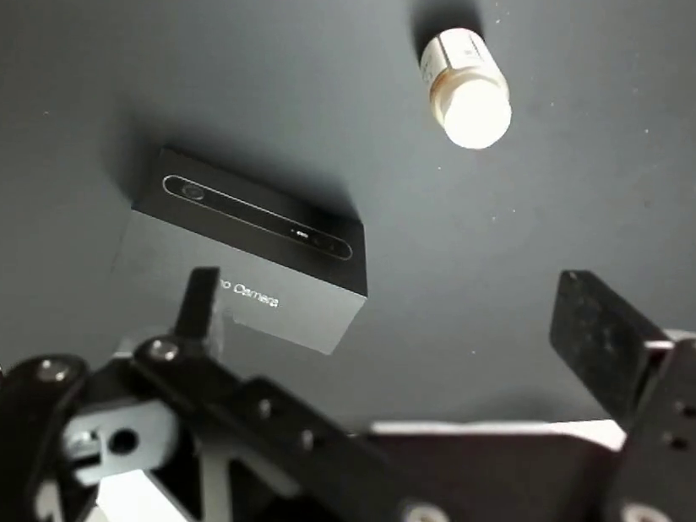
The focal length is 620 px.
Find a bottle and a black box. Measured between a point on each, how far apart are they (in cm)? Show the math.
Bottle: at (462, 73), depth: about 40.6 cm
Black box: at (210, 220), depth: about 50.1 cm
Difference in the image plane: about 19.9 cm
Depth difference = 50.1 - 40.6 = 9.5 cm
Distance = sqrt(difference in the image plane^2 + depth difference^2) = sqrt(19.9^2 + 9.5^2) = 22.1 cm
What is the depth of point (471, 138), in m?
0.404
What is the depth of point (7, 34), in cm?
50.0
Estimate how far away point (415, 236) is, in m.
0.588
